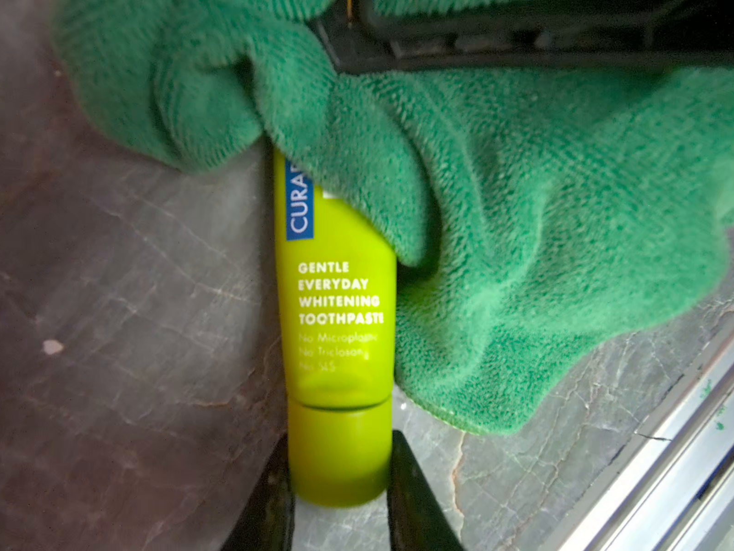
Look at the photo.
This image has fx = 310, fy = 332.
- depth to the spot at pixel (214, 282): 4 inches
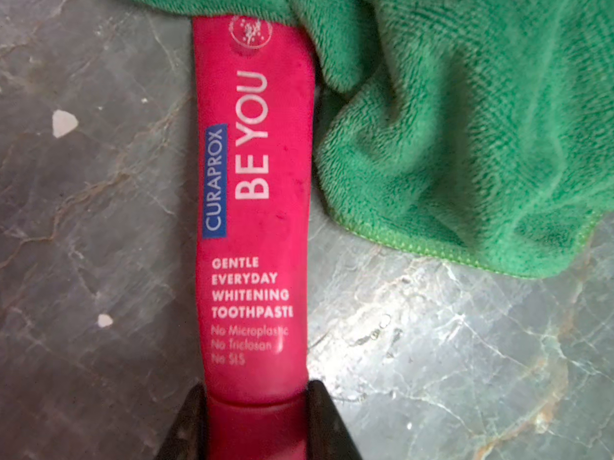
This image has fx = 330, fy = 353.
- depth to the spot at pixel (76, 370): 4 inches
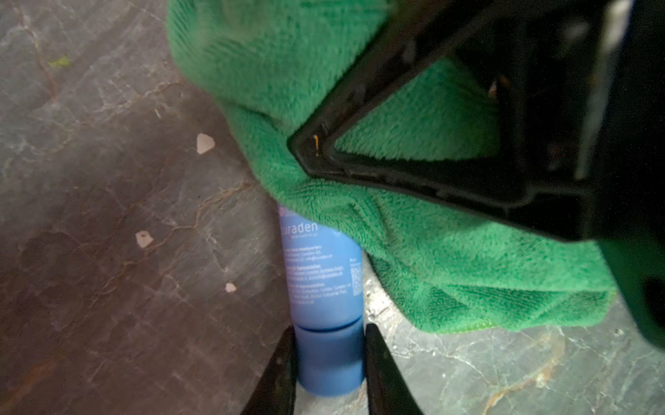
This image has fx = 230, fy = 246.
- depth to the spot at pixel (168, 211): 4 inches
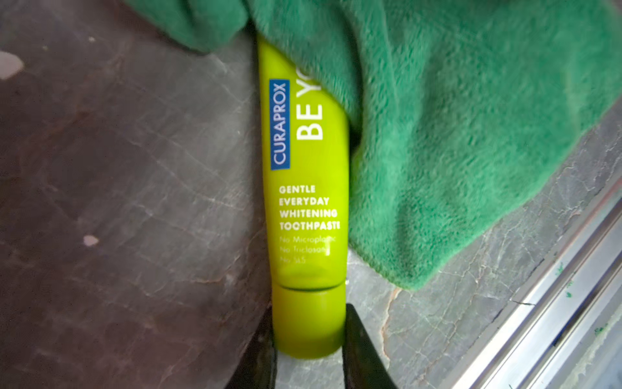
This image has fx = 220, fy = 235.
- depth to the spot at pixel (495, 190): 4 inches
